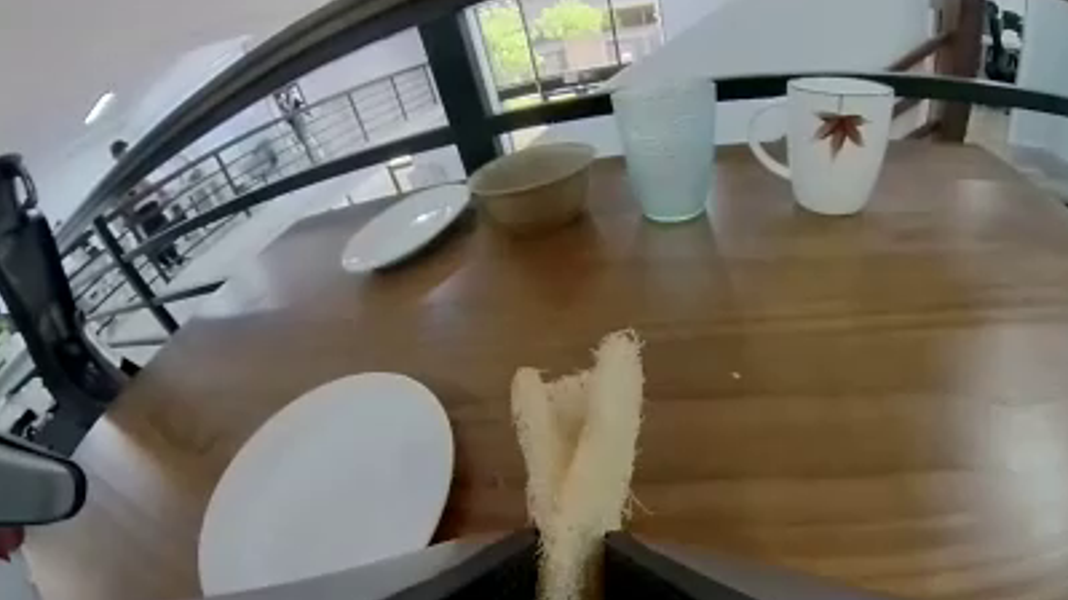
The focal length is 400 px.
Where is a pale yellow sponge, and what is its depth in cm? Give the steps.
Location: (579, 421)
Endpoints: (528, 480), (630, 480)
Size in the image = 630 − 528 = 102 px
True size ≈ 2.9 cm
Distance = focal length × true size / size in the image = 400 × 2.9 / 102 = 11.4 cm
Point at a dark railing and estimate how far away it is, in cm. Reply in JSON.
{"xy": [384, 4], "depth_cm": 40.4}
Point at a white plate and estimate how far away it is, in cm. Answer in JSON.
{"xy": [341, 480], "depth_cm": 17.8}
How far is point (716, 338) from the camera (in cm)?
21.0
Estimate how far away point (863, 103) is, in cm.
21.7
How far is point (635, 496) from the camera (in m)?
0.15
